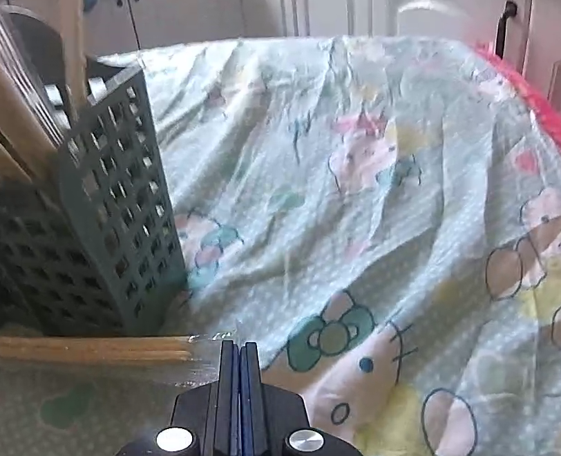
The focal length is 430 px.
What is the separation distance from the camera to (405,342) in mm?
187

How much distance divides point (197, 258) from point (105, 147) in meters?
0.109

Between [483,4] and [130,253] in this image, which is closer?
[130,253]

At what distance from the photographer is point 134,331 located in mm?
182

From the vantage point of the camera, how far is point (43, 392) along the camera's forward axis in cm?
17.6

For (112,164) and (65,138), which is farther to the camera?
(112,164)

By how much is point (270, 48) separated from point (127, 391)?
1.511 feet

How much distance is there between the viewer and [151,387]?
17.8cm

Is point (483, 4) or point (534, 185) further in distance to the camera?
point (483, 4)

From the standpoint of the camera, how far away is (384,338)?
0.188 m

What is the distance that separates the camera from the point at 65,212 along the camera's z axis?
0.128 meters

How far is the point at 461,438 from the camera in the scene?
0.153 meters

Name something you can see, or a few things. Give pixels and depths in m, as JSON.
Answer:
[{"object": "cartoon-print cloth", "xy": [380, 184], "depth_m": 0.283}, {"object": "green caddy", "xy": [97, 240], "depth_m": 0.147}]

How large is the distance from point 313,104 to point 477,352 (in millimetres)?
268

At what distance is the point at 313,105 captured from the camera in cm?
37.7

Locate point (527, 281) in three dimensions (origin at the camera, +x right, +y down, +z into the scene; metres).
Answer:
(0.140, 0.028, 0.209)

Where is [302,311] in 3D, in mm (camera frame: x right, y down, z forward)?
(11, 41, 207)

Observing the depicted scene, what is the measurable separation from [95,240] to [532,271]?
225mm
